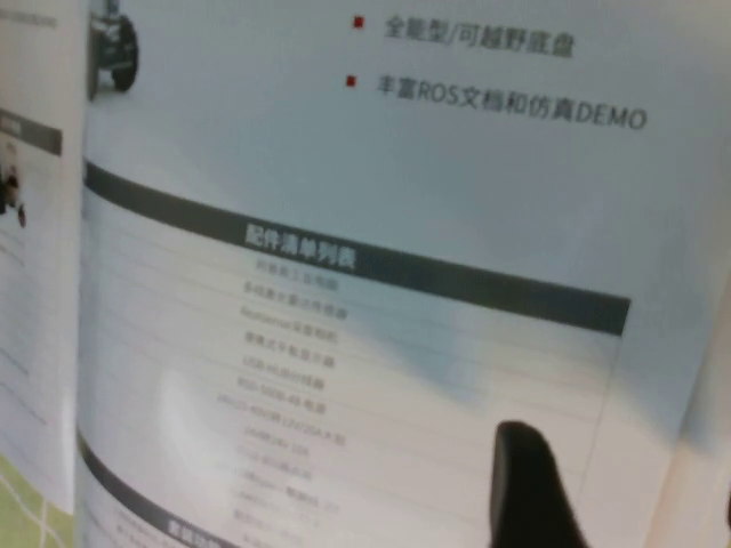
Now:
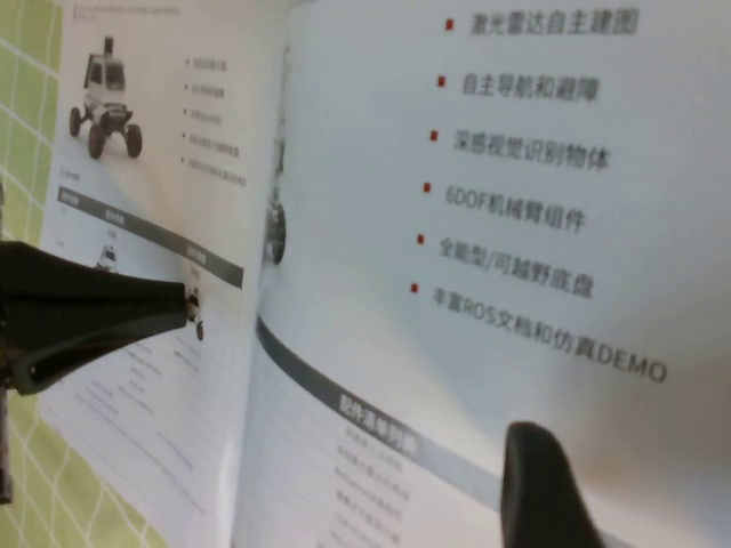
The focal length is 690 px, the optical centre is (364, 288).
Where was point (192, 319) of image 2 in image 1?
[12, 204]
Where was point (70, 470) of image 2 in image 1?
out of view
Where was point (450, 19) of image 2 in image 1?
out of view
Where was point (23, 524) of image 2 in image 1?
out of view
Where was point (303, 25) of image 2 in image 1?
out of view
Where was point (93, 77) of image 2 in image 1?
out of view
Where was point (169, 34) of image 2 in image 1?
out of view
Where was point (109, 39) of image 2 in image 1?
out of view
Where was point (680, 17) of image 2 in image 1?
out of view
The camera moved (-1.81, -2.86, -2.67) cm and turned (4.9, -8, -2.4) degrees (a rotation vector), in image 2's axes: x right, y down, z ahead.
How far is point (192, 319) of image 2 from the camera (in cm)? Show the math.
Match in image 1: (12, 204)
Lens distortion: small
Without the rotation = (12, 204) rotated by (-4.9, 8, 2.4) degrees = (130, 255)
Disparity in y = 255 - 319 = -64 px
Pixels from centre = 255 - 288 = -33 px
Depth = (focal length * move down - pixels from centre * move ahead) / disparity = (690 * (-2.86) - (-33) * (-2.67)) / (-64) = (-1973.4 - 88.11) / (-64) = -2061.51 / (-64) = 32.2 cm
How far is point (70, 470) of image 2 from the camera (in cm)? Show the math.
Match in image 1: out of view, so can't triangulate
Depth ≈ 42.1 cm
